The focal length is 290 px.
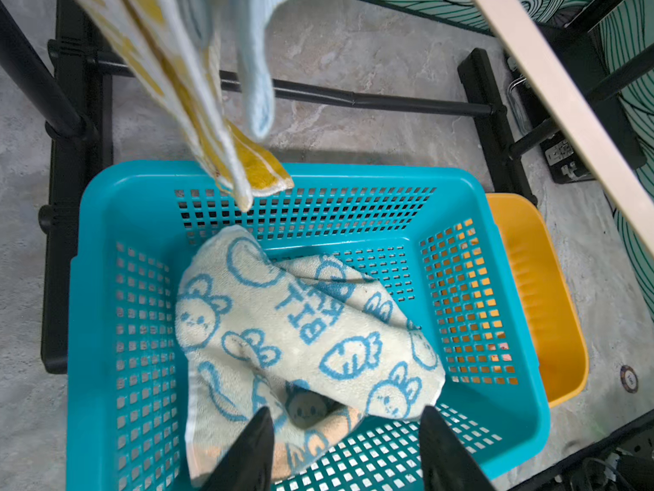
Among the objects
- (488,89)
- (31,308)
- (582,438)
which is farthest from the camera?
(488,89)

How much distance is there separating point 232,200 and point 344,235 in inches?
5.53

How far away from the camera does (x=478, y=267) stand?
302mm

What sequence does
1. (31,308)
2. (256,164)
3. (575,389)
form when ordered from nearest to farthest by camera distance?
1. (256,164)
2. (31,308)
3. (575,389)

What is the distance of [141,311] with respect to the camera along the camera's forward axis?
0.229 m

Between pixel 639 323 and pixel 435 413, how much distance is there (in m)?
0.682

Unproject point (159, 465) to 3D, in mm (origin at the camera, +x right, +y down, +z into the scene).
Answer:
(-124, 154, 219)

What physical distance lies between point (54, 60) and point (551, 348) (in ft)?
2.096

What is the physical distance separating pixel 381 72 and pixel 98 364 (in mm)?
478

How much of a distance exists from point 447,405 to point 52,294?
377 millimetres

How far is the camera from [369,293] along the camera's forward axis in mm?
312

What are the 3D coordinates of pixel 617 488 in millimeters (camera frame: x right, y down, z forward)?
(388, 301, 346)

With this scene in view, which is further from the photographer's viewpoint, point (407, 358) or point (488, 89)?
point (488, 89)

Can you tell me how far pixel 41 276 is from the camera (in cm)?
26.4

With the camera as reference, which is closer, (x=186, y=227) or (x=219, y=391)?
(x=219, y=391)

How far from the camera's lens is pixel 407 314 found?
35.3 centimetres

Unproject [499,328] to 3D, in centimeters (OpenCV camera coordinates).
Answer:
(17.9, 8.1, 28.4)

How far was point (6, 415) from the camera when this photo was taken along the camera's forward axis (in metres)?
0.233

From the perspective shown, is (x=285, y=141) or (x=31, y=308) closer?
(x=31, y=308)

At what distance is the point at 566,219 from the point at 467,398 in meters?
0.402

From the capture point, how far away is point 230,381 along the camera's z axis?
0.780 feet

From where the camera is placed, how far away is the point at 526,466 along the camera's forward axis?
34.5cm

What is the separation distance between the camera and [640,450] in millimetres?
391
